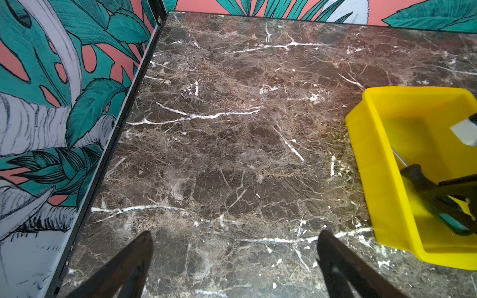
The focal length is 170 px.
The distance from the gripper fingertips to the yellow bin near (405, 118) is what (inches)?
Estimated at 17.0 inches.

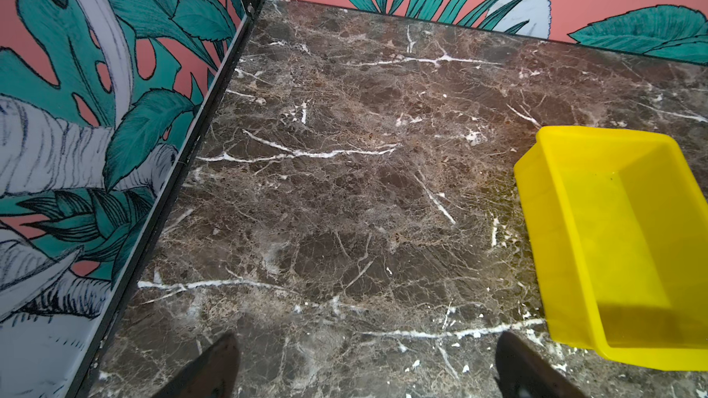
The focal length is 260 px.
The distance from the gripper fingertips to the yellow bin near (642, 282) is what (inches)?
Estimated at 16.6 inches.

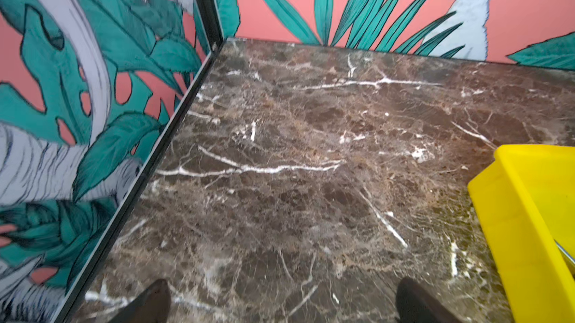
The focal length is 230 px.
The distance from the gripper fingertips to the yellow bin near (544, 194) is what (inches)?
Estimated at 16.1 inches.

